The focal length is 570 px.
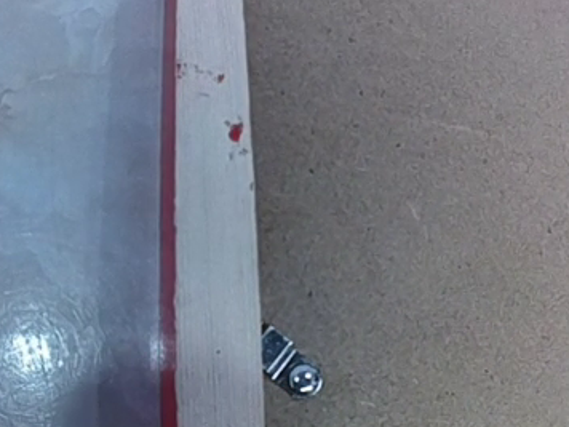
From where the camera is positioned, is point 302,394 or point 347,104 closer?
point 302,394

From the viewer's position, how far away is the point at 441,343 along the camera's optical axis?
0.416 feet

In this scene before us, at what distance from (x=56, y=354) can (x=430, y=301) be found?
84 millimetres

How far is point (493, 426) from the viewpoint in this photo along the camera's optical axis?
0.407ft

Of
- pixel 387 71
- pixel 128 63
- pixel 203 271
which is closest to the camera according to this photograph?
pixel 203 271

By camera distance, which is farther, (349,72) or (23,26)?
(349,72)

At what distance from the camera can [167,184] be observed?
11.5cm

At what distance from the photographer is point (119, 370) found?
4.15 inches

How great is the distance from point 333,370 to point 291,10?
0.308 feet

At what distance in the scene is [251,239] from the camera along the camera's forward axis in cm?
11.1

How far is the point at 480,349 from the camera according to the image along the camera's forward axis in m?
0.130

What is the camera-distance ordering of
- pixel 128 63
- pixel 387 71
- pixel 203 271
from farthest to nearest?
1. pixel 387 71
2. pixel 128 63
3. pixel 203 271

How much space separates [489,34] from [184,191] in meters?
0.118

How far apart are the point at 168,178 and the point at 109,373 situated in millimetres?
41

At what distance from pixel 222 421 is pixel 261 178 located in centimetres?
5.5

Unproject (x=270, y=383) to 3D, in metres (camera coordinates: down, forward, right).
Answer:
(0.034, 0.112, -0.002)

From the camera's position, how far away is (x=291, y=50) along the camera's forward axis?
0.143 m

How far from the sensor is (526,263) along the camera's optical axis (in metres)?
0.143

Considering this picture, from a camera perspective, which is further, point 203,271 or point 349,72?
point 349,72

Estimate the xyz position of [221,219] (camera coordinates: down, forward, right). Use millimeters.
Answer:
(1, 111, -12)

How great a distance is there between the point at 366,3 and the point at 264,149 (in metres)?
0.061

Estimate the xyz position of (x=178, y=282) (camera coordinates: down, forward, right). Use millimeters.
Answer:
(13, 104, -20)

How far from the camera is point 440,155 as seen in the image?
0.145m
